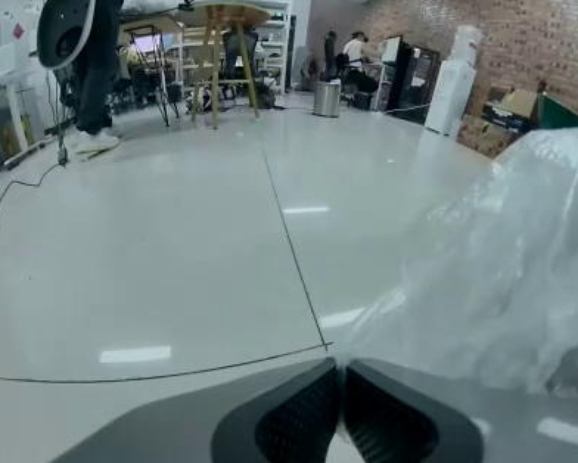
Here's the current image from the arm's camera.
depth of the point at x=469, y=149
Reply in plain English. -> The point at x=469, y=149 sits about 1.61 metres away.
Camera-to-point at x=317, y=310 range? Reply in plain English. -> The point at x=317, y=310 sits about 0.30 metres away.
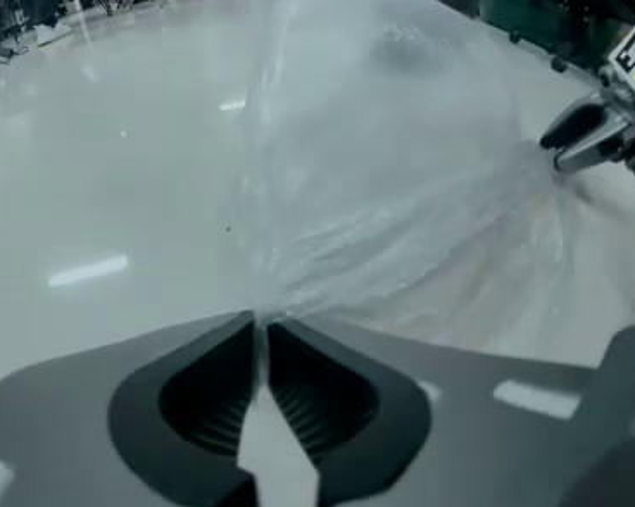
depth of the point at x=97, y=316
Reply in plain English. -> The point at x=97, y=316 sits about 0.14 metres away.
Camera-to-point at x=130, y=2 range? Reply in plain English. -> The point at x=130, y=2 sits about 0.99 metres away.
